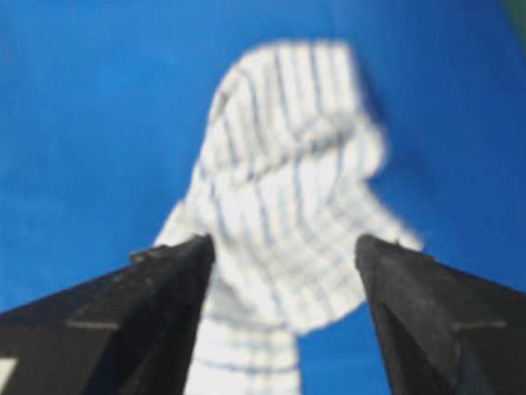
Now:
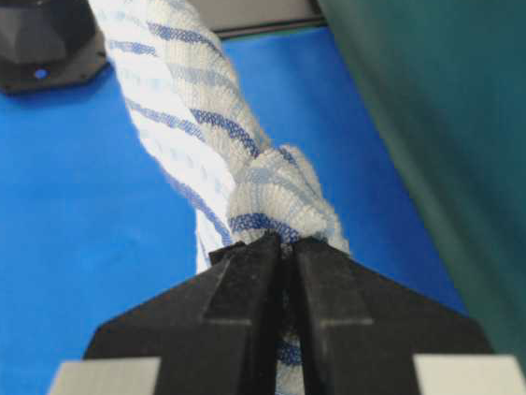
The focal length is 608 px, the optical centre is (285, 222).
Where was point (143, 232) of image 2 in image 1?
[180, 52]
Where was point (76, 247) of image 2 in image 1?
[95, 64]
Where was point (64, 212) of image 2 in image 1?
[84, 20]
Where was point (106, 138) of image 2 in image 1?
out of view
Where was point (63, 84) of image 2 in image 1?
out of view
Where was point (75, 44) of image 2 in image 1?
out of view
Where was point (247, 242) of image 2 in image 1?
moved
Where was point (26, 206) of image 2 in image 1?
[37, 8]
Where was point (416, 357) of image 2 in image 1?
on the gripper
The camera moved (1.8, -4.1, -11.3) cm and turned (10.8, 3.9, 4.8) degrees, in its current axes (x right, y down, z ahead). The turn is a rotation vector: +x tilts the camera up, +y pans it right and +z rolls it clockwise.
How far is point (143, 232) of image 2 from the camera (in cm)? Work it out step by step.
Same point in image 1: (180, 52)
Lens distortion: small
With the camera's turn undone = (180, 52) rotated by (-10.8, -3.9, -4.8) degrees = (132, 180)
Shift in y = 180 − 232 = -52 px
Pixels from centre = 180 − 222 = -42 px
Depth = (focal length × move down − pixels from centre × move ahead) ÷ shift = (608 × (-4.1) − (-42) × (-11.3)) ÷ (-52) = (-2492.8 − 474.6) ÷ (-52) = -2967.4 ÷ (-52) = 57.1 cm
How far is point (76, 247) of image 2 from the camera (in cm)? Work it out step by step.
Same point in image 1: (95, 64)
Lens distortion: small
With the camera's turn undone = (95, 64) rotated by (-10.8, -3.9, -4.8) degrees = (47, 197)
Shift in y = 197 − 247 = -50 px
Pixels from centre = 197 − 222 = -25 px
Depth = (focal length × move down − pixels from centre × move ahead) ÷ shift = (608 × (-4.1) − (-25) × (-11.3)) ÷ (-50) = (-2492.8 − 282.5) ÷ (-50) = -2775.3 ÷ (-50) = 55.5 cm
